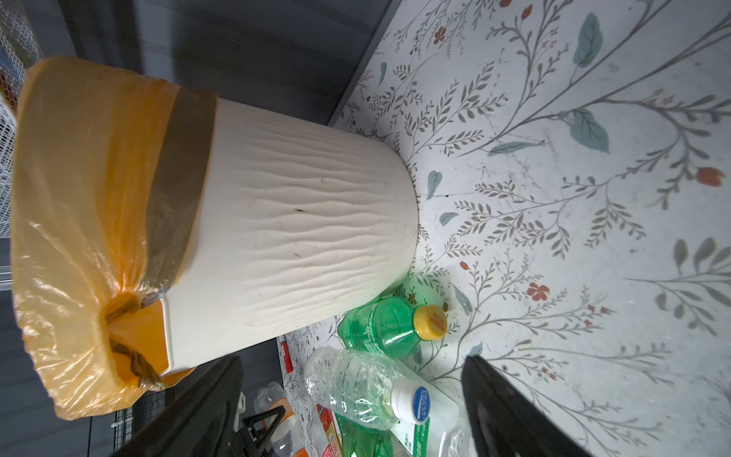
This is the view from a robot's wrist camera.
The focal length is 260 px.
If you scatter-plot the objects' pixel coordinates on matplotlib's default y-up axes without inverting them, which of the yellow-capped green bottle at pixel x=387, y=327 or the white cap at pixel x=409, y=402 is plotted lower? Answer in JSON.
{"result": "the yellow-capped green bottle"}

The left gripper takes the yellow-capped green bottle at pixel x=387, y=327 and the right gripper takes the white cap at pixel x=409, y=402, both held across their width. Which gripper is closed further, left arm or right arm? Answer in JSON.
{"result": "right arm"}

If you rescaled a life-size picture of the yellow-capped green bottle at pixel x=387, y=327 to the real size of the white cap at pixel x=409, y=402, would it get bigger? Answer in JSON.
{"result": "no"}

